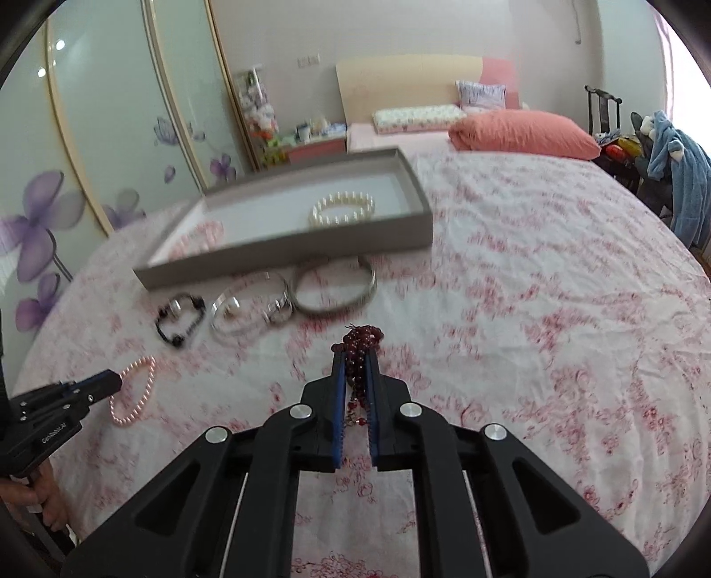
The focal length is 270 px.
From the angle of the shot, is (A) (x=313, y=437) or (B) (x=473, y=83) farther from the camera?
(B) (x=473, y=83)

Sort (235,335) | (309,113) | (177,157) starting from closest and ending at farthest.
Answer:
(235,335) → (177,157) → (309,113)

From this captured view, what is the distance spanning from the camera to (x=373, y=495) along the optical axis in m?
0.103

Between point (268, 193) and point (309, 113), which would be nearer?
point (268, 193)

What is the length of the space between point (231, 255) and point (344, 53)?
2228 mm

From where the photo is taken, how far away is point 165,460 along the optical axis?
0.120 meters

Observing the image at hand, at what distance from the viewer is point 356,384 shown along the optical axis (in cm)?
11.2

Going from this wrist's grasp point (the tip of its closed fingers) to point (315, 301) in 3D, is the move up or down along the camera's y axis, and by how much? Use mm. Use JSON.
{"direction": "up", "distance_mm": 27}

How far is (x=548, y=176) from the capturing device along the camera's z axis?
0.306 m

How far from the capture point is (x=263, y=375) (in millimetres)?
164

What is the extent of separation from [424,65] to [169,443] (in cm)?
239.2

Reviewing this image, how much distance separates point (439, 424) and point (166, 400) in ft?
0.626

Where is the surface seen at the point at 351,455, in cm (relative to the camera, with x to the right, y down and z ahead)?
(-0.2, 8.4, 12.0)

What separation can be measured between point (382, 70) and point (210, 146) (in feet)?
4.531

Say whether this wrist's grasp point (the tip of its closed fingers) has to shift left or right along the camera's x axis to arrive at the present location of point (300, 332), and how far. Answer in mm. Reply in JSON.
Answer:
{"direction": "left", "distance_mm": 38}

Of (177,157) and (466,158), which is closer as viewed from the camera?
(466,158)

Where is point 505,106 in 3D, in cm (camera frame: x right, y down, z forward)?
(123.3, -149.8, 162.6)

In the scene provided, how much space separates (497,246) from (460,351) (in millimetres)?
114

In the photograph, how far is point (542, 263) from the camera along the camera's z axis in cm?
18.9

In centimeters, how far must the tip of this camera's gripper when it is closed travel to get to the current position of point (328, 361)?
4.0

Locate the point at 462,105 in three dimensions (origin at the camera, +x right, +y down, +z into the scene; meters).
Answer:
(0.828, -1.414, 1.656)

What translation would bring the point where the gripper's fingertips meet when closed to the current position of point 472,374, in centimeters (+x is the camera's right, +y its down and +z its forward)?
(6.5, 1.2, 1.1)

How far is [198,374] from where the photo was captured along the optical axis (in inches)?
6.68

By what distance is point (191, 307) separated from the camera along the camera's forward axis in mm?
227

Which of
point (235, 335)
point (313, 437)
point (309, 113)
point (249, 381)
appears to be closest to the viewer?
point (313, 437)

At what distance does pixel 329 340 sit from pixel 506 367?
0.112 meters

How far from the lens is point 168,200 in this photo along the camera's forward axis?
1179mm
